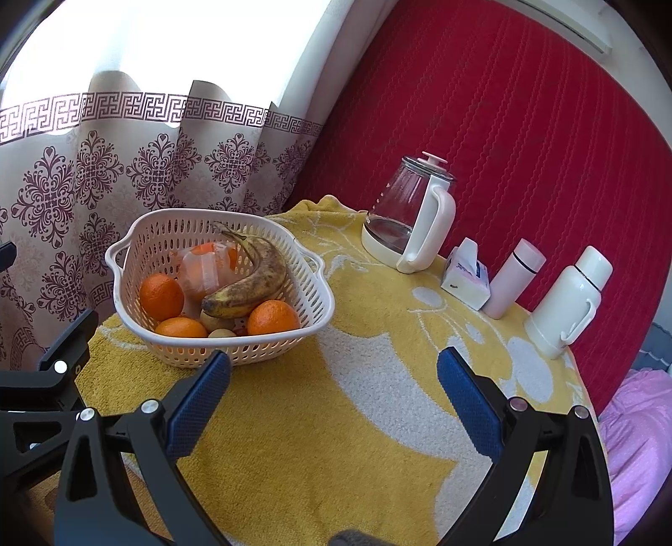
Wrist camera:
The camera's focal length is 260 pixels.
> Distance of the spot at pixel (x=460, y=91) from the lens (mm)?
663 millimetres
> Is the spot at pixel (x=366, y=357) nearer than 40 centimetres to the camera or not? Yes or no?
yes
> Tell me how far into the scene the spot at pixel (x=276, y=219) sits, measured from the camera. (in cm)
39.3 centimetres
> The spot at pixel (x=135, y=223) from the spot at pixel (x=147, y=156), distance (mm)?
256 millimetres
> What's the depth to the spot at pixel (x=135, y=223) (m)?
0.172 metres
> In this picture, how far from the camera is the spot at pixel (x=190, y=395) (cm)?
7.1 centimetres
